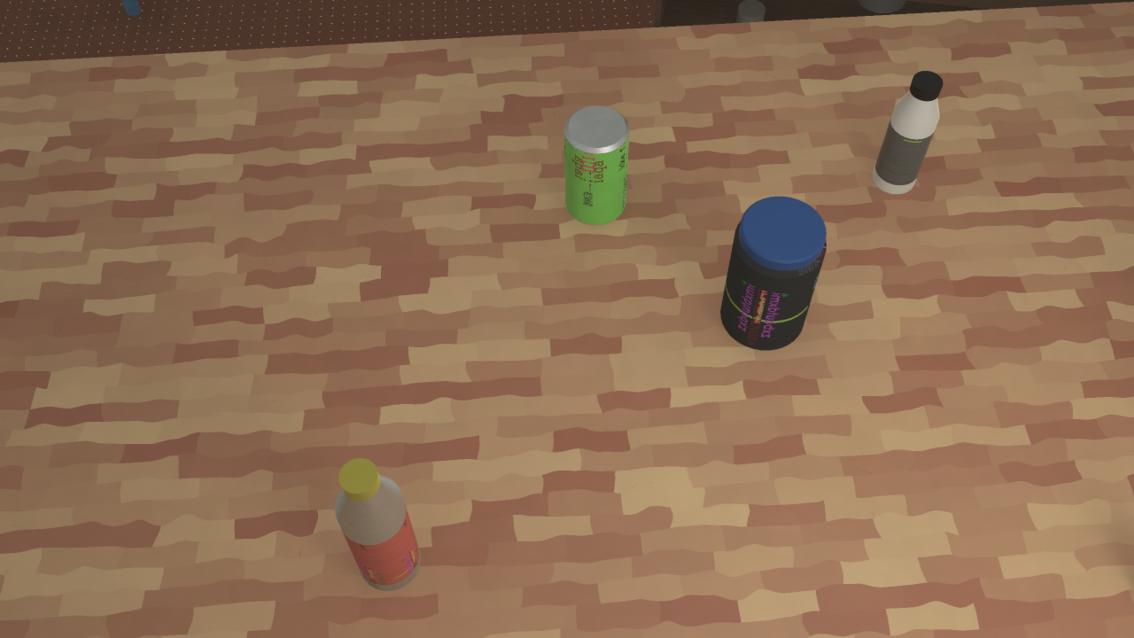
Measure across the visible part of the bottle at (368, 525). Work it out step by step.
Physical size ≈ 5.3 cm
Opposite edges: (344, 534), (408, 513)
Size in pixels = √((408 - 344)² + (534 - 513)²) = 67 px
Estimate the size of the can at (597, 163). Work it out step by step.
Physical size ≈ 13.0 cm
Opposite edges: (597, 105), (597, 224)
Size in pixels = 224 - 105 = 119 px
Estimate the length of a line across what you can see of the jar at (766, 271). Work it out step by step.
Physical size ≈ 8.1 cm
Opposite edges: (729, 264), (816, 282)
Size in pixels = √((816 - 729)² + (282 - 264)²) = 89 px
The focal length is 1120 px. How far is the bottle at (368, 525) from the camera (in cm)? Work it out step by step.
Distance = focal length × physical size / size in pixels = 1120 × 5.3 / 67 = 88.6 cm
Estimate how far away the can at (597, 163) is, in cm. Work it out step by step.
Distance = focal length × physical size / size in pixels = 1120 × 13.0 / 119 = 122.4 cm
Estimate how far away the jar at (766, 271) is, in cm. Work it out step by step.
Distance = focal length × physical size / size in pixels = 1120 × 8.1 / 89 = 101.9 cm
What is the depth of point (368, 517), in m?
0.875
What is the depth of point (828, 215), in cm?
121.7
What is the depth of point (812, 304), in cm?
115.3
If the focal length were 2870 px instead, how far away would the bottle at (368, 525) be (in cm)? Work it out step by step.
Distance = focal length × physical size / size in pixels = 2870 × 5.3 / 67 = 227.0 cm
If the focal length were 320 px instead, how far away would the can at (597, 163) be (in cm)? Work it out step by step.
Distance = focal length × physical size / size in pixels = 320 × 13.0 / 119 = 35.0 cm
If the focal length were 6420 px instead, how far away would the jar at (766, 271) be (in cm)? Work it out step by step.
Distance = focal length × physical size / size in pixels = 6420 × 8.1 / 89 = 584.3 cm
